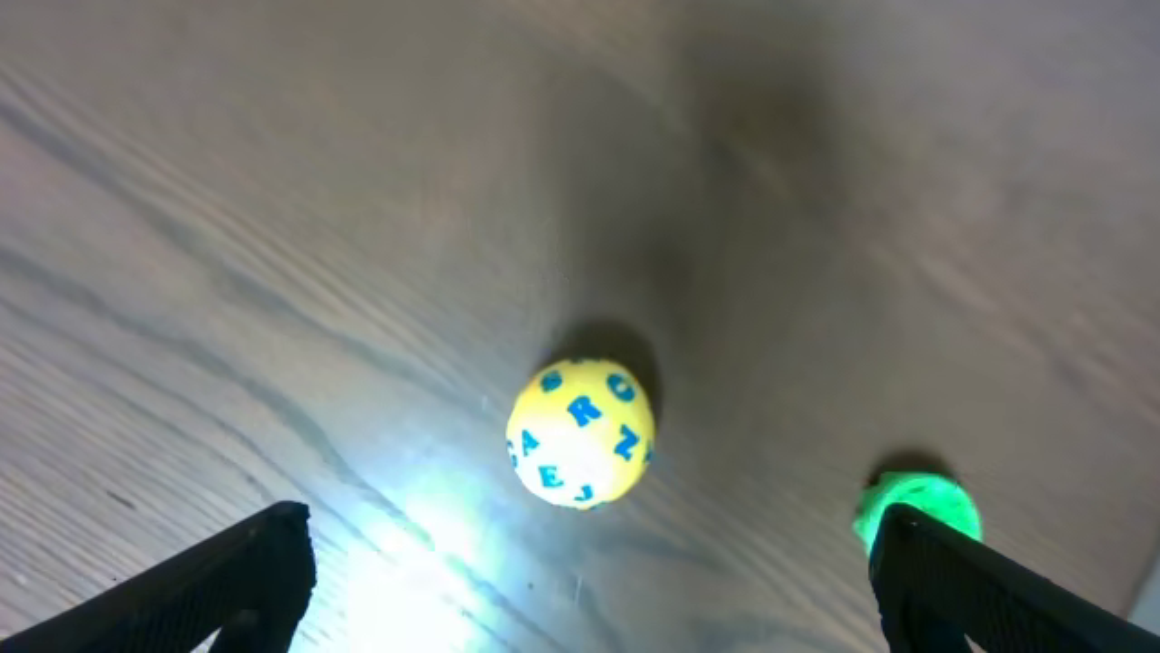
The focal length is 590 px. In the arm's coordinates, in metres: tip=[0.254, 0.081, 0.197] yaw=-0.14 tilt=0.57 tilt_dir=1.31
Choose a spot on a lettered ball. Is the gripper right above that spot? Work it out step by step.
Lettered ball: pixel (582, 427)
Going straight down, the gripper lands at: (553, 449)
Gap right in the image ~ 0.012 m
Gap up in the image ~ 0.010 m
Image right, in the arm's axes = (cos(yaw), sin(yaw)) = (cos(-0.14), sin(-0.14)) = (0.990, -0.140)
Image up, in the arm's axes = (-sin(yaw), cos(yaw)) = (0.140, 0.990)
Move = gap right * image right + gap up * image up = 0.012 * (0.990, -0.140) + 0.010 * (0.140, 0.990) = (0.013, 0.008) m
Target = tip + move = (0.254, 0.081) + (0.013, 0.008) = (0.267, 0.089) m
Length of the move = sqrt(0.013**2 + 0.008**2) = 0.015 m
Lined up (within 0.02 m)? 0.015 < 0.02, so yes
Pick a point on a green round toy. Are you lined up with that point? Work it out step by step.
Green round toy: pixel (932, 492)
Going straight down, the gripper lands at: (553, 449)
Gap right in the image ~ 0.185 m
Gap up in the image ~ -0.023 m
Image right, in the arm's axes = (cos(yaw), sin(yaw)) = (cos(-0.14), sin(-0.14)) = (0.990, -0.140)
Image up, in the arm's axes = (-sin(yaw), cos(yaw)) = (0.140, 0.990)
Move = gap right * image right + gap up * image up = 0.185 * (0.990, -0.140) + (-0.023) * (0.140, 0.990) = (0.180, -0.049) m
Target = tip + move = (0.254, 0.081) + (0.180, -0.049) = (0.434, 0.032) m
Length of the move = sqrt(0.180**2 + (-0.049)**2) = 0.187 m
Lined up (within 0.02 m)? 0.187 >= 0.02, so no
